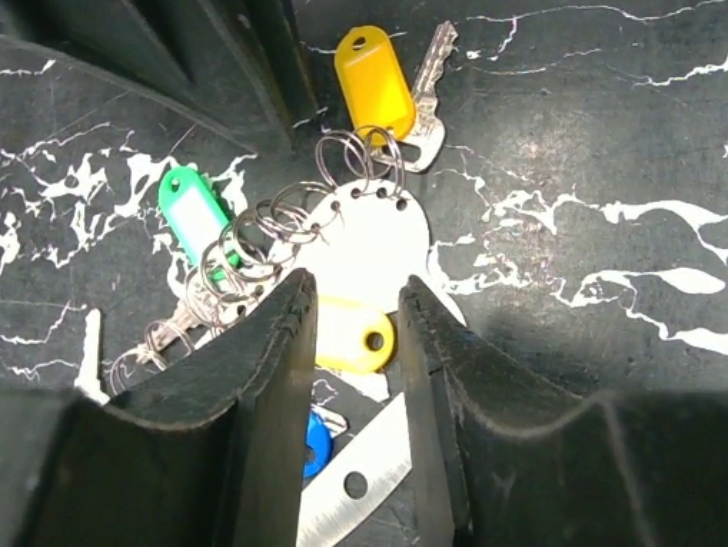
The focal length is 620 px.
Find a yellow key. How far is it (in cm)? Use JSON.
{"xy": [365, 63], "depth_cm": 21.4}
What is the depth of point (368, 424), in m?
0.192
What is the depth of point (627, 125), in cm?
18.0
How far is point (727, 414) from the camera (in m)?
0.033
